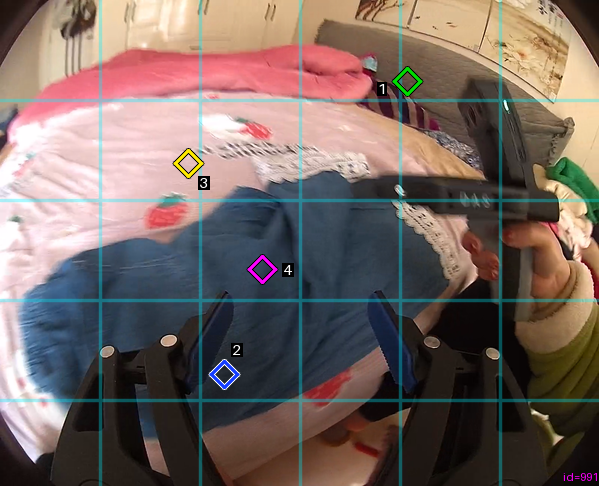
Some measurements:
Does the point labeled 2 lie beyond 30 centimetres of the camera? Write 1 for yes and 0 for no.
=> 0
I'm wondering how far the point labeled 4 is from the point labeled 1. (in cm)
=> 158.1
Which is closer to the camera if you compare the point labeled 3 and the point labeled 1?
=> point labeled 3
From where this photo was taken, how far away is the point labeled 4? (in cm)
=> 20.0
